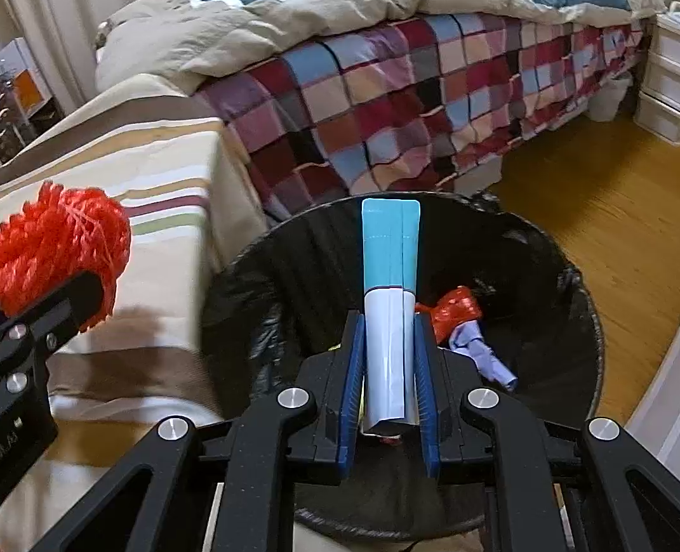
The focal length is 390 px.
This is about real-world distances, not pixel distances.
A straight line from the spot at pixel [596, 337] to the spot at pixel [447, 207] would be 16.5 centimeters long.
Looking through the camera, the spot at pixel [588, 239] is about 93.0 centimeters away.
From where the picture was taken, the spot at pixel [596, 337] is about 20.9 centimeters away.
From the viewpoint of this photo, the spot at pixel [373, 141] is 59.5 centimeters away.
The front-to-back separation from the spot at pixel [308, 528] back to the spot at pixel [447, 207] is 15.8 centimeters.
